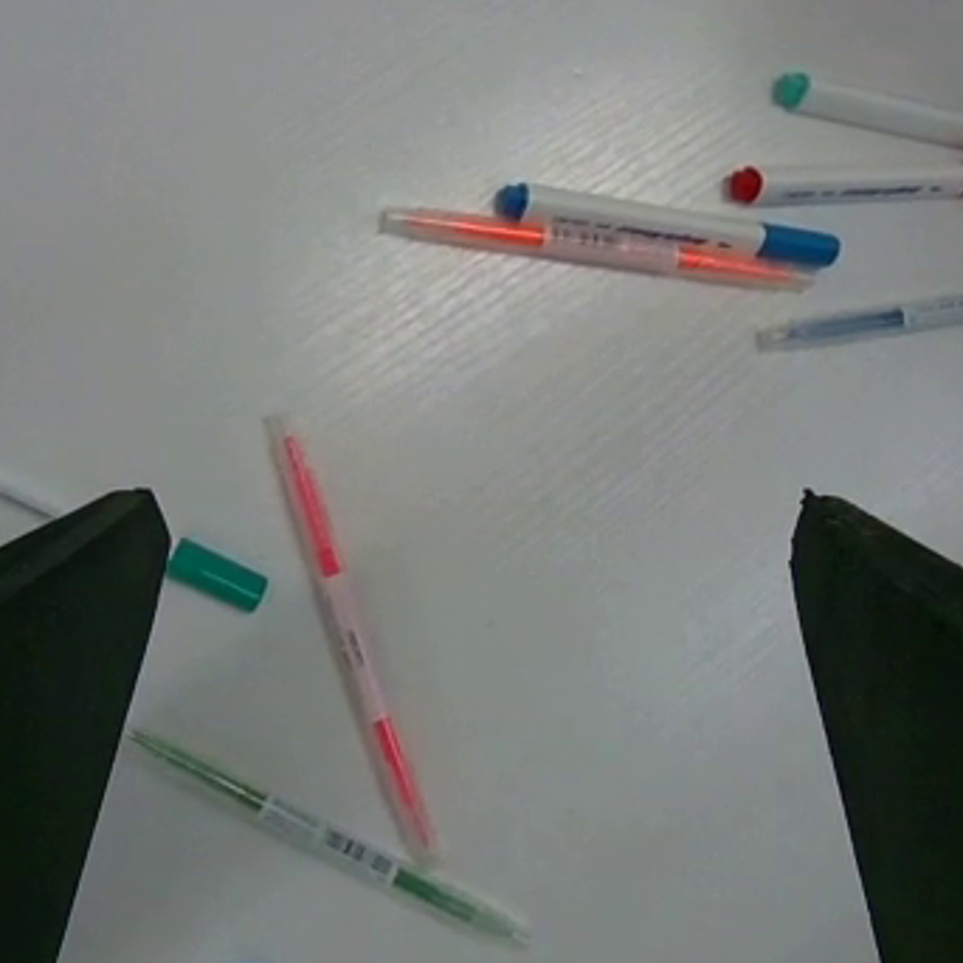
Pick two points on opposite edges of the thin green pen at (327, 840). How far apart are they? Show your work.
True span ≈ 14.0 cm
Edges: (142, 748), (527, 941)
Span in pixels = √((527 - 142)² + (941 - 748)²) = 431 px
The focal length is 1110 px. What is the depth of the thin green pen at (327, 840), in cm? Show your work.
Depth = focal length · true span / span in pixels = 1110 · 14.0 / 431 = 36.1 cm
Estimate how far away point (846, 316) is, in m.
0.40
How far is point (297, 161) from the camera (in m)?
0.35
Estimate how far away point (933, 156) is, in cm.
41.1
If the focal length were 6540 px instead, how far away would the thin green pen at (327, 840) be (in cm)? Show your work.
Depth = focal length · true span / span in pixels = 6540 · 14.0 / 431 = 212.4 cm
